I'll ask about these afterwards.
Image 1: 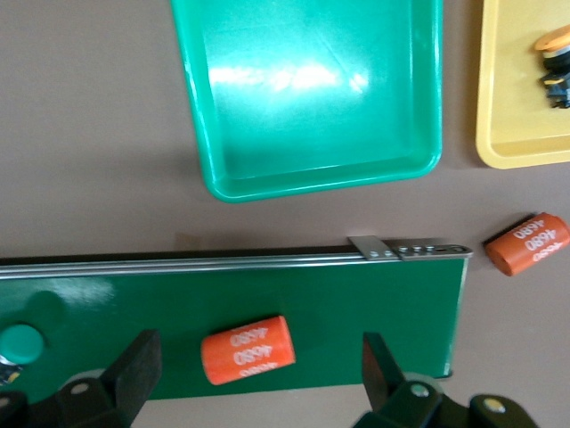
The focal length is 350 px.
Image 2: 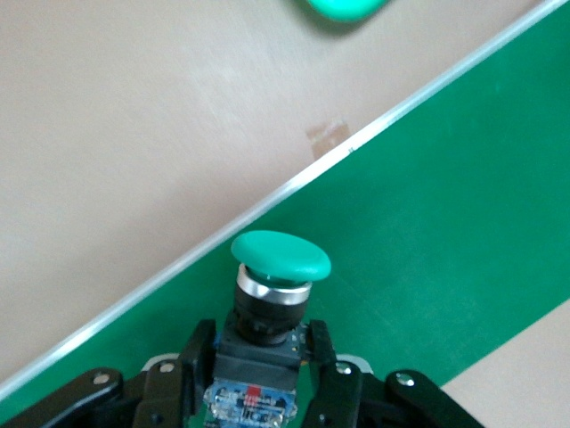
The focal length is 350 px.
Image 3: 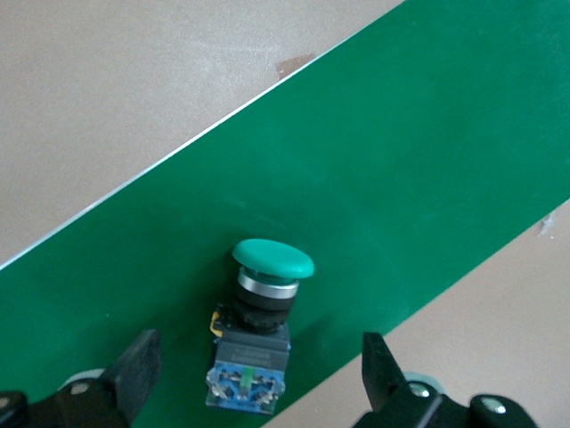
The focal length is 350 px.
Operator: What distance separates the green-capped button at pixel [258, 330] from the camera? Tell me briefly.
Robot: Approximately 6.4 in.
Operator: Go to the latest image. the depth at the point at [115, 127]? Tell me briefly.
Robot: 8.5 in.
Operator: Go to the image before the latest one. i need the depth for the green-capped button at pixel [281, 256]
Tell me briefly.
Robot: 5.0 in.
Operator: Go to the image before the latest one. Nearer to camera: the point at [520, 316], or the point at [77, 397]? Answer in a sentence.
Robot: It's the point at [77, 397].
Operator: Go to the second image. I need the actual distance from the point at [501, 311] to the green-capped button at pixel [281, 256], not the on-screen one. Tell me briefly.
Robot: Roughly 5.9 in.
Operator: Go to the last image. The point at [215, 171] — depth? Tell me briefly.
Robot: Looks like 6.5 in.
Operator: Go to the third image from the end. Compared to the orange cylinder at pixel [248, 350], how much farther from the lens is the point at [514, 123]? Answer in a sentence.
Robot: I'd say 2.3 in.
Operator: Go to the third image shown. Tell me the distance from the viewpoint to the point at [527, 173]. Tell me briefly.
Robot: Somewhere near 7.9 in.
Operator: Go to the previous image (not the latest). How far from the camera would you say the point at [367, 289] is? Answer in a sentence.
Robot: The camera is 7.3 in from the point at [367, 289].
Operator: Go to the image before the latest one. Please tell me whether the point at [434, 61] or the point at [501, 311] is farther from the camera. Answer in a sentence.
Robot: It's the point at [434, 61].
